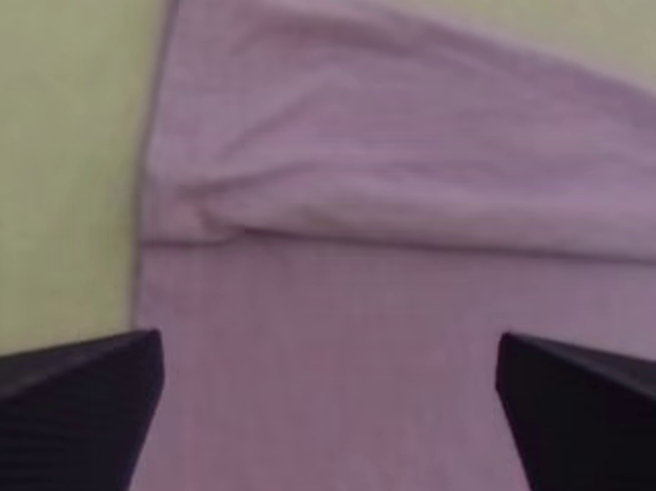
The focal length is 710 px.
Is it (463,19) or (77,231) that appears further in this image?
(463,19)

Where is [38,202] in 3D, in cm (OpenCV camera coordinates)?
(-10.7, -1.4, 24.7)

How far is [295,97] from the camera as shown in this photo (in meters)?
0.299

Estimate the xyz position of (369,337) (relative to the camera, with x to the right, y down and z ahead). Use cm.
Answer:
(1.7, 3.8, 28.8)

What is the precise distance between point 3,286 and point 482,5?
274mm

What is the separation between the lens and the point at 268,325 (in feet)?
0.893

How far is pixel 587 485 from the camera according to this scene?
0.081m

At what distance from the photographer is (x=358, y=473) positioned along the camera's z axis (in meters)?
0.275

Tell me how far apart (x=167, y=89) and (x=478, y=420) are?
0.193 meters

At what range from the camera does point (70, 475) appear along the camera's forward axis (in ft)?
0.258

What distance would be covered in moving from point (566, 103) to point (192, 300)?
0.230 meters

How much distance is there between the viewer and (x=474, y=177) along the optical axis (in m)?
0.328

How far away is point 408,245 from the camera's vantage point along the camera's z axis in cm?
30.3

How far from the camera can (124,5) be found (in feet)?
0.904

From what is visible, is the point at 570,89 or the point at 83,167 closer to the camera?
the point at 83,167

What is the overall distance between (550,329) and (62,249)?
8.70 inches

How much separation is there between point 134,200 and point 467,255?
0.482 ft

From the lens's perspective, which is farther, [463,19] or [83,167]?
[463,19]

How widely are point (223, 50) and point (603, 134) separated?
0.714 feet

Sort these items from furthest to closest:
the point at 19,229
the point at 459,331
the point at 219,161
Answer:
1. the point at 459,331
2. the point at 219,161
3. the point at 19,229

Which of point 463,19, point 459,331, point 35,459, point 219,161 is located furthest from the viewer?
point 463,19

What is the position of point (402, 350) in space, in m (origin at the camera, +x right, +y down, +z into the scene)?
(0.031, 0.044, 0.293)

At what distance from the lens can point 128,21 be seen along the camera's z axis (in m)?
0.275
